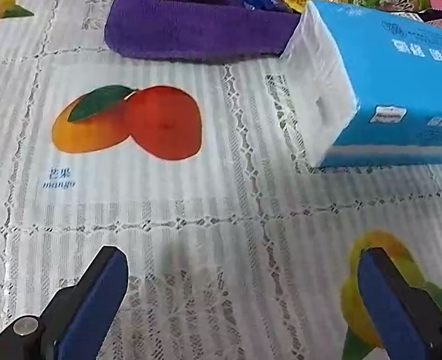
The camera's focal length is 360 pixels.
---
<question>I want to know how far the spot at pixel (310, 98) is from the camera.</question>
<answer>0.190 m</answer>
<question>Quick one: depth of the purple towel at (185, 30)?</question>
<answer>0.199 m</answer>
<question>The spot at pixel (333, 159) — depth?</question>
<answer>0.185 m</answer>
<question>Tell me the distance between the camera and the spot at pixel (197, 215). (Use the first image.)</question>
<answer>0.168 m</answer>
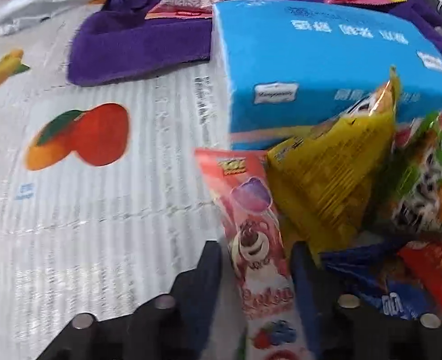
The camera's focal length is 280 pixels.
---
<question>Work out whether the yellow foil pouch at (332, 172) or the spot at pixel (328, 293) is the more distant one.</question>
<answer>the yellow foil pouch at (332, 172)</answer>
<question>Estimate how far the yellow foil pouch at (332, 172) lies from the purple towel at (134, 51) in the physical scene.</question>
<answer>0.149 m</answer>
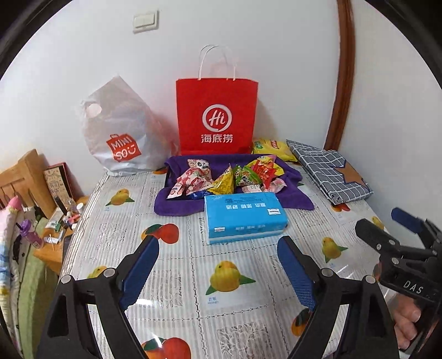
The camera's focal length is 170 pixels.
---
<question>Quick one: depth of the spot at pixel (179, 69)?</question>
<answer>0.441 m</answer>
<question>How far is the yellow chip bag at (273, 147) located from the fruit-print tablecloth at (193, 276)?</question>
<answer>0.497 m</answer>
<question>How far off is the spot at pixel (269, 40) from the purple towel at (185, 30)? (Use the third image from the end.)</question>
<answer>0.054 m</answer>
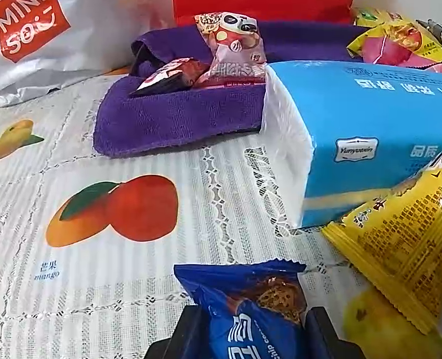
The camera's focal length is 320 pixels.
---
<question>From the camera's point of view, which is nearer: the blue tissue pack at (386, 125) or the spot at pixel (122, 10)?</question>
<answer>the blue tissue pack at (386, 125)</answer>
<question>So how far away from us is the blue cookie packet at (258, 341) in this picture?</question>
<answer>0.086 m</answer>
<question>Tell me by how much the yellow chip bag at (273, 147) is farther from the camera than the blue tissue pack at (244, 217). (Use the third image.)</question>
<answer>0.272 m</answer>
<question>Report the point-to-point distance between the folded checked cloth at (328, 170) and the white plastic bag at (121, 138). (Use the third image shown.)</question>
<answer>0.688 m</answer>
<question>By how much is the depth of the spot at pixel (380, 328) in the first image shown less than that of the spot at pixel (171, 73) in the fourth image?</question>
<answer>0.131 m</answer>
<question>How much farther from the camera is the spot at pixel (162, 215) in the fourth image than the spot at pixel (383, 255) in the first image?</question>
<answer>0.064 m</answer>
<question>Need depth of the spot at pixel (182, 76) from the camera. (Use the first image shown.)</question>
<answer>0.212 m</answer>
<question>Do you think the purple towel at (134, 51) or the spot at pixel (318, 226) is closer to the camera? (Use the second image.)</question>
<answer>the spot at pixel (318, 226)</answer>
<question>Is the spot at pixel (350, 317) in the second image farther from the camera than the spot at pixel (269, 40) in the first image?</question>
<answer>no</answer>
